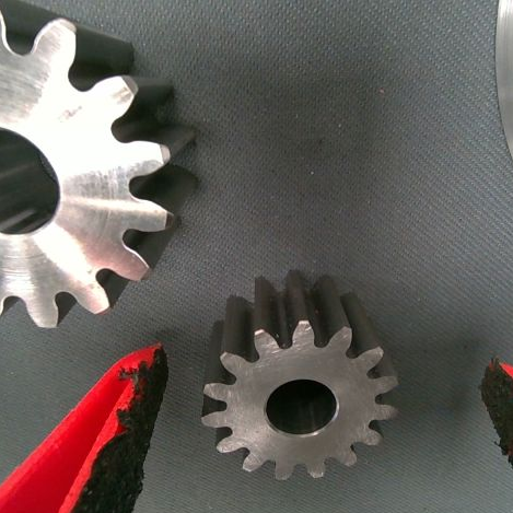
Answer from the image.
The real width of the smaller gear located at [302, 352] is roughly 1.6 inches.
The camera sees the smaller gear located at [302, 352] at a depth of 3.4 inches.
